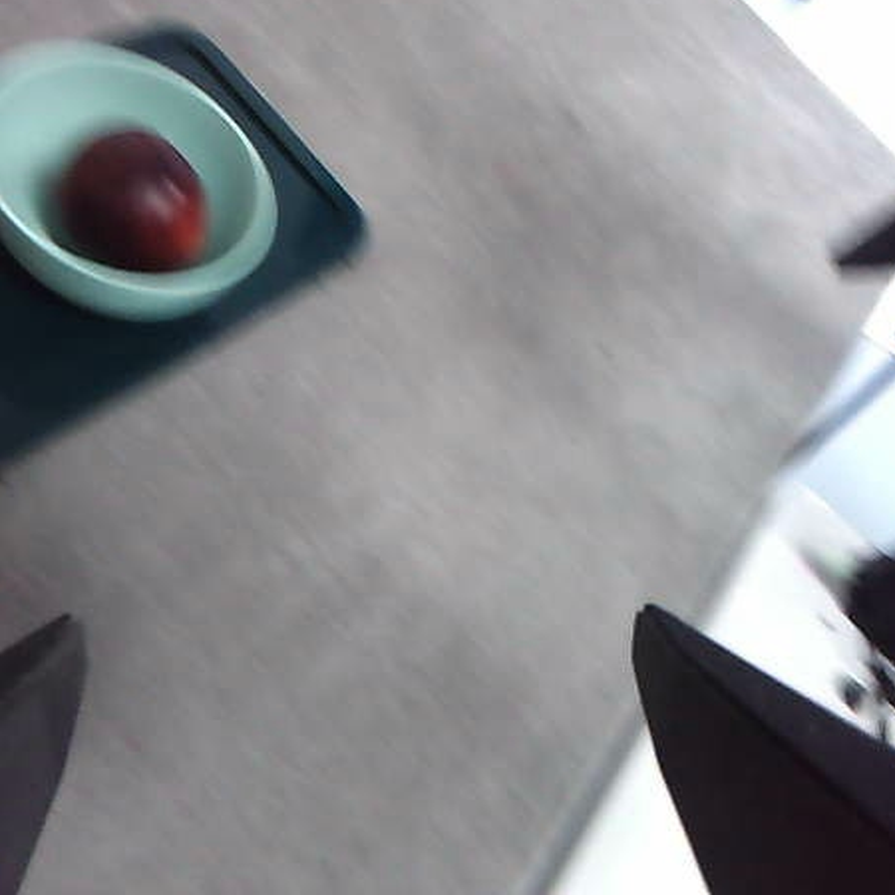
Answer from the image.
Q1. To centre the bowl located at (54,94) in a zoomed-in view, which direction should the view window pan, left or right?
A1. left

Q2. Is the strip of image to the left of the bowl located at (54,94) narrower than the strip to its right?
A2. yes

